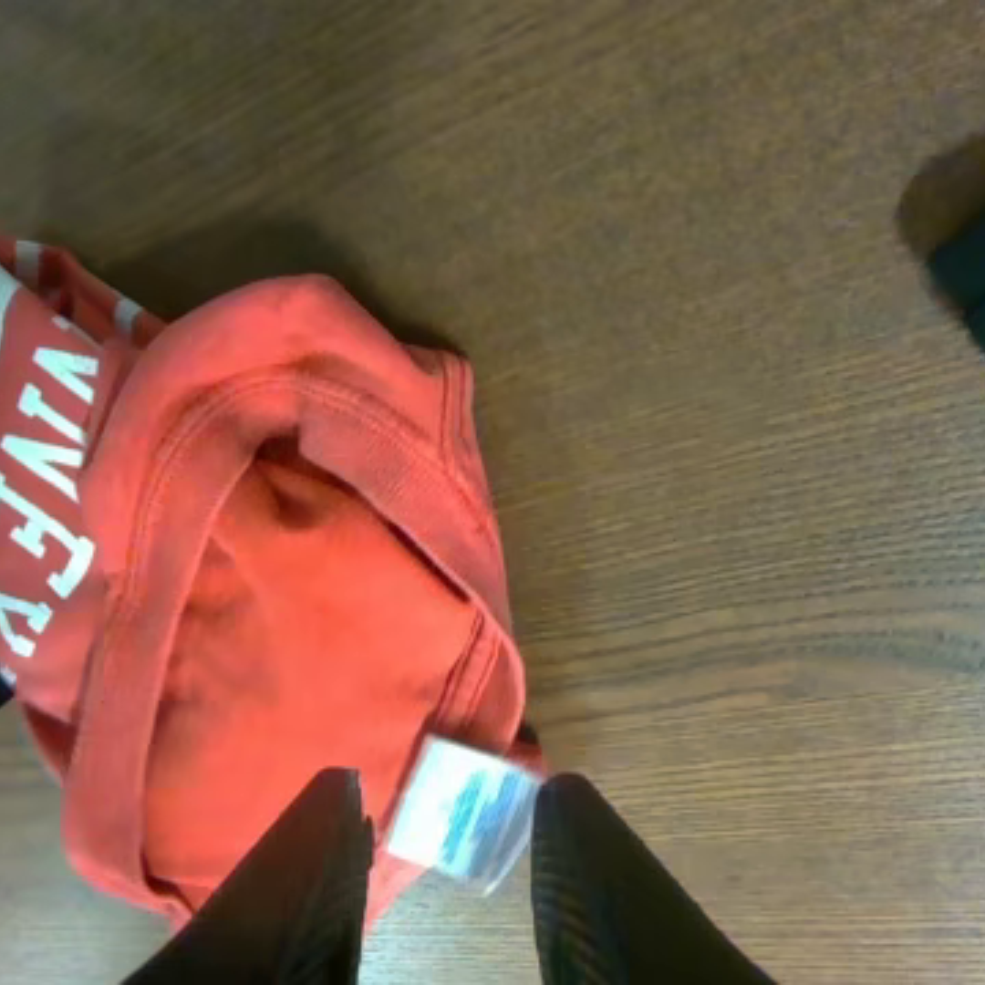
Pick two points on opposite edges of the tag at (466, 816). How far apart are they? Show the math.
Actual size: about 3.4 cm
Opposite edges: (444, 870), (491, 756)
Apparent size = sqrt((491 - 444)^2 + (870 - 756)^2) = 123 px
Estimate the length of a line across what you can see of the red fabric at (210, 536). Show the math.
Actual size: about 16.5 cm
Opposite edges: (158, 909), (246, 289)
Apparent size = sqrt((246 - 158)^2 + (909 - 289)^2) = 626 px
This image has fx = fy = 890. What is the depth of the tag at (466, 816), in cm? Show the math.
Distance from the camera = focal length * actual size / apparent size = 890 * 3.4 / 123 = 24.6 cm
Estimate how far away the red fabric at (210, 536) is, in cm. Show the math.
Distance from the camera = focal length * actual size / apparent size = 890 * 16.5 / 626 = 23.5 cm
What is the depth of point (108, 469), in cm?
22.4
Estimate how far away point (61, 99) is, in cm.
28.4
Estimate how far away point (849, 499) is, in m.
0.22
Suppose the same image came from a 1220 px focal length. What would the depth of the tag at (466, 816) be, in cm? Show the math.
Distance from the camera = focal length * actual size / apparent size = 1220 * 3.4 / 123 = 33.7 cm
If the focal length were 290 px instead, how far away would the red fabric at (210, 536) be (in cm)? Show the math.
Distance from the camera = focal length * actual size / apparent size = 290 * 16.5 / 626 = 7.6 cm
